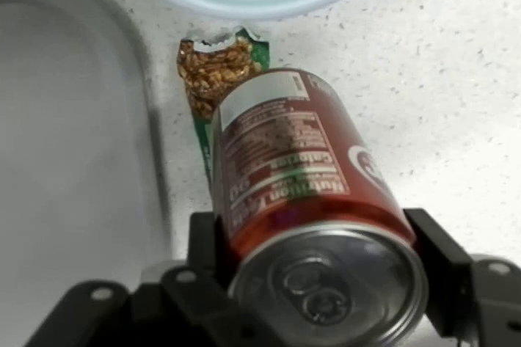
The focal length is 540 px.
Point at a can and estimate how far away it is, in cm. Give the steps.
Pixel: (331, 279)
Edge pixels: (230, 262), (383, 180)
Size in the image = √((383 − 230)² + (262 − 180)²) = 174 px
Actual size ≈ 5.0 cm
Distance = focal length × actual size ÷ size in the image = 540 × 5.0 ÷ 174 = 15.5 cm
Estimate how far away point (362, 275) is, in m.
0.142
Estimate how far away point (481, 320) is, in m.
0.095
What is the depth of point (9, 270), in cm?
34.6
